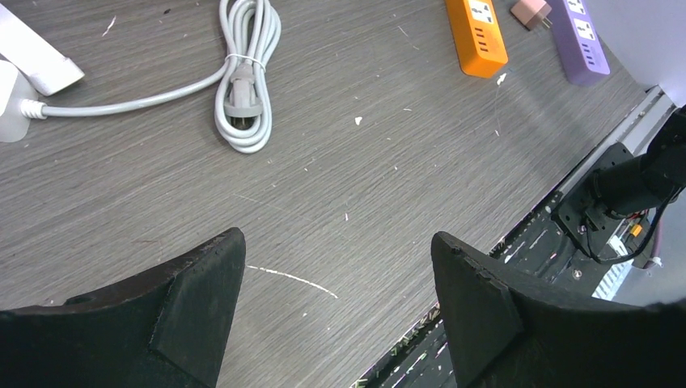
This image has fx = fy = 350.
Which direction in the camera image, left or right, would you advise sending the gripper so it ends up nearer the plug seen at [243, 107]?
left
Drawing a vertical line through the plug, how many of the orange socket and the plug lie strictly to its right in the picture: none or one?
one
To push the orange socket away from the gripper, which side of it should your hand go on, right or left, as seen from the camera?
left
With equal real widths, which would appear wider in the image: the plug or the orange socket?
the plug
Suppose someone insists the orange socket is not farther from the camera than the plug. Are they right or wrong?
wrong
